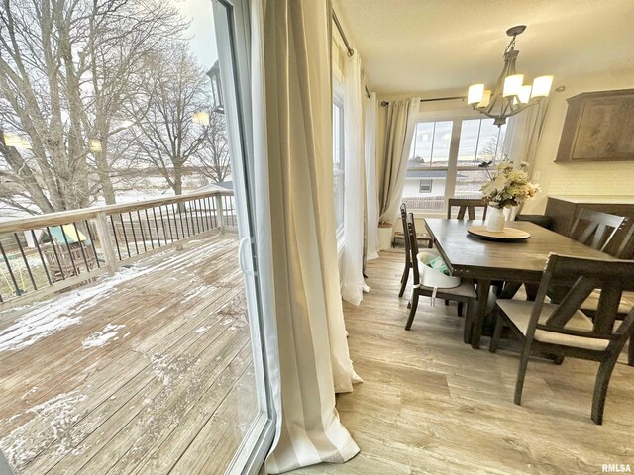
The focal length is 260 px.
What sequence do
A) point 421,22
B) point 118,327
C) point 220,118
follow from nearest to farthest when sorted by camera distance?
point 220,118
point 118,327
point 421,22

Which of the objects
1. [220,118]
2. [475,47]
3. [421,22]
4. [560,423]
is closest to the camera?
[220,118]

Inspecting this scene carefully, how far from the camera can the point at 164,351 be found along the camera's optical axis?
173cm

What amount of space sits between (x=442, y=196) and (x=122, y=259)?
4.48 metres

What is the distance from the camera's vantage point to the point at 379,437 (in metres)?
1.31

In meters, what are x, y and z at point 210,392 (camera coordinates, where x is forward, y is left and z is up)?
(1.51, 0.63, -0.91)

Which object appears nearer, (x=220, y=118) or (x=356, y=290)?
(x=220, y=118)

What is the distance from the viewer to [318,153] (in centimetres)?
109

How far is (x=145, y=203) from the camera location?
995 millimetres

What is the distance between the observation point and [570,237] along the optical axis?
236 centimetres

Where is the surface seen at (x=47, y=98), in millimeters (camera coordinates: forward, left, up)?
(637, 670, 346)

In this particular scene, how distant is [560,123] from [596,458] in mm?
4032

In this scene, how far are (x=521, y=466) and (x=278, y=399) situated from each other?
1162 mm

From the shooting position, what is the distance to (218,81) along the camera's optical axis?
0.95 meters

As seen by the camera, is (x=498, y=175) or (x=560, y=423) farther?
(x=498, y=175)

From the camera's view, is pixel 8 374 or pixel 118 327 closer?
pixel 8 374

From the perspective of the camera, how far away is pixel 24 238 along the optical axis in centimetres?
67

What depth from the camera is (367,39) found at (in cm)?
232

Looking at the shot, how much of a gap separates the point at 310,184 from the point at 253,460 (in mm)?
1250

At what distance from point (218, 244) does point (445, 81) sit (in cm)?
368

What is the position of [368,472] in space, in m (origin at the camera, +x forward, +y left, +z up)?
(1.17, -0.23, -1.07)

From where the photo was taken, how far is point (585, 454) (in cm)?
121

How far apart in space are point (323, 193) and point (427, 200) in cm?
383
